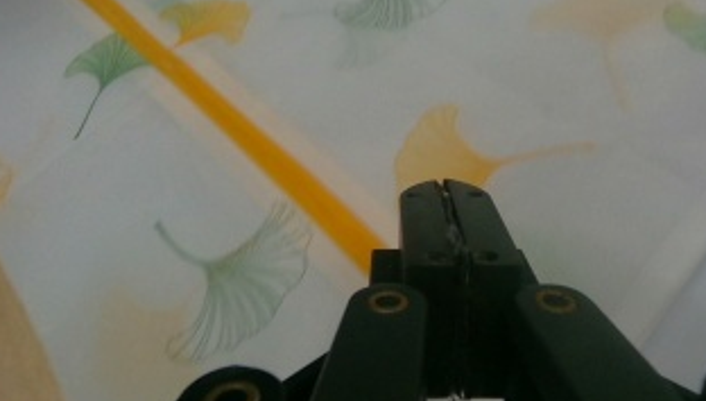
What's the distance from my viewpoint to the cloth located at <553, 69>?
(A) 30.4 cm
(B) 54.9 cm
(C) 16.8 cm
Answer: (C)
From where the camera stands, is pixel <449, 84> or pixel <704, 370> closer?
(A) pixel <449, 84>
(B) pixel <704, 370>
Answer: (B)
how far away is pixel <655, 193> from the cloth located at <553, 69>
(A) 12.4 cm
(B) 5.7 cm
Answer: (B)
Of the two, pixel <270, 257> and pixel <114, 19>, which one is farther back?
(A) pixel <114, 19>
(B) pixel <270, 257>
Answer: (A)
